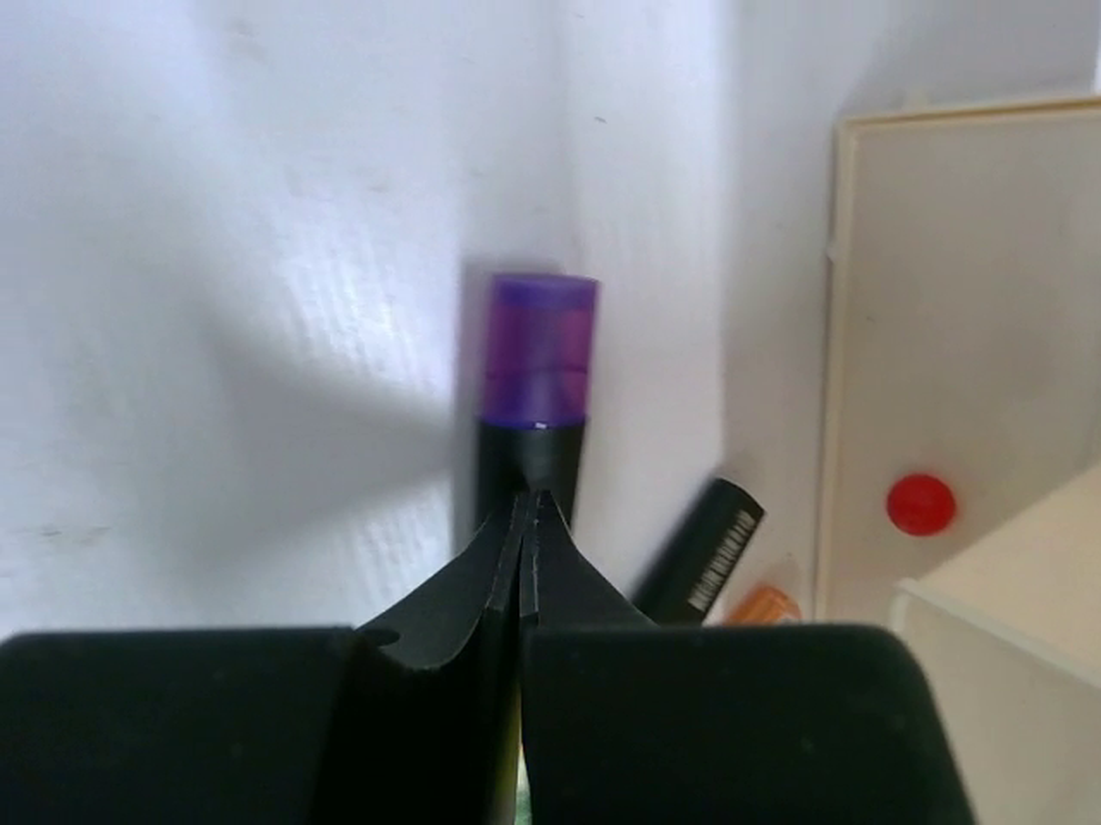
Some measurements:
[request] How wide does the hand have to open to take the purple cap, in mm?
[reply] approximately 24 millimetres
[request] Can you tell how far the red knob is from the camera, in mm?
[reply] approximately 206 millimetres
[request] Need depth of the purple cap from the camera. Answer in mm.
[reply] approximately 144 millimetres
